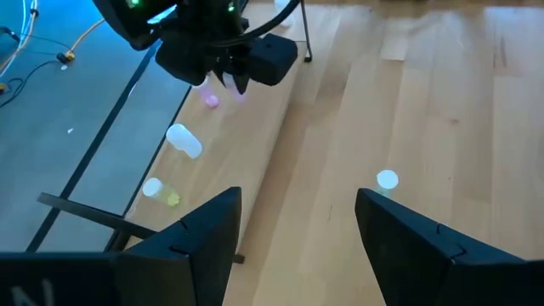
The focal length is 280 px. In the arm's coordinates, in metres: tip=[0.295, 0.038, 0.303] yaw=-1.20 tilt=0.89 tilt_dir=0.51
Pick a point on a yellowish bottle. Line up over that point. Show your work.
Yellowish bottle: pixel (160, 191)
Spot straight below the gripper: (324, 282)
Offset right in the picture ≈ -0.211 m
Offset up in the picture ≈ 0.111 m
Picture right, in the arm's axes = (cos(yaw), sin(yaw)) = (cos(-1.20), sin(-1.20)) = (0.362, -0.932)
Picture up, in the arm's axes = (-sin(yaw), cos(yaw)) = (0.932, 0.362)
Move = offset right · picture right + offset up · picture up = -0.211 · (0.362, -0.932) + 0.111 · (0.932, 0.362) = (0.027, 0.237) m
Target = tip + move = (0.295, 0.038) + (0.027, 0.237) = (0.322, 0.275) m
Distance to move = √(0.027² + 0.237²) = 0.239 m
Lined up already (within 0.02 m)? 0.239 ≥ 0.02, so no
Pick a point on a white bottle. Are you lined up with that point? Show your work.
White bottle: pixel (184, 140)
Spot straight below the gripper: (324, 282)
Offset right in the picture ≈ -0.188 m
Offset up in the picture ≈ 0.192 m
Picture right, in the arm's axes = (cos(yaw), sin(yaw)) = (cos(-1.20), sin(-1.20)) = (0.362, -0.932)
Picture up, in the arm's axes = (-sin(yaw), cos(yaw)) = (0.932, 0.362)
Move = offset right · picture right + offset up · picture up = -0.188 · (0.362, -0.932) + 0.192 · (0.932, 0.362) = (0.111, 0.245) m
Target = tip + move = (0.295, 0.038) + (0.111, 0.245) = (0.406, 0.283) m
Distance to move = √(0.111² + 0.245²) = 0.269 m
Lined up (within 0.02 m)? 0.269 ≥ 0.02, so no
